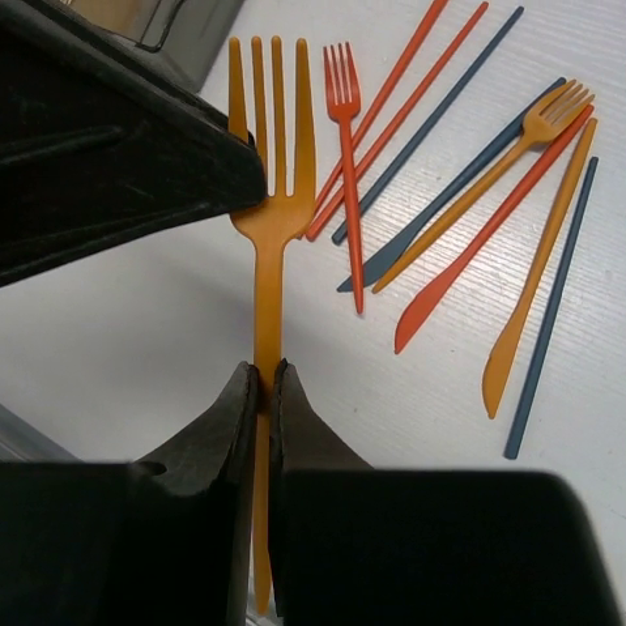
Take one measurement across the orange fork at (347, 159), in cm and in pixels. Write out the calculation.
Actual size ≈ 18.5 cm
Opposite edges: (339, 45), (359, 312)
Apparent size = √((359 − 339)² + (312 − 45)²) = 268 px
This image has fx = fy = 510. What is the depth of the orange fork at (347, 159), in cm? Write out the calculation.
Depth = focal length × actual size ÷ apparent size = 510 × 18.5 ÷ 268 = 35.2 cm
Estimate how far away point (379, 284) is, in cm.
33.2
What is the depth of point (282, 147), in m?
0.13
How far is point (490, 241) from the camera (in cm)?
31.8
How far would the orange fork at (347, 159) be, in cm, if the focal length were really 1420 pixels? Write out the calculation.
Depth = focal length × actual size ÷ apparent size = 1420 × 18.5 ÷ 268 = 98.0 cm
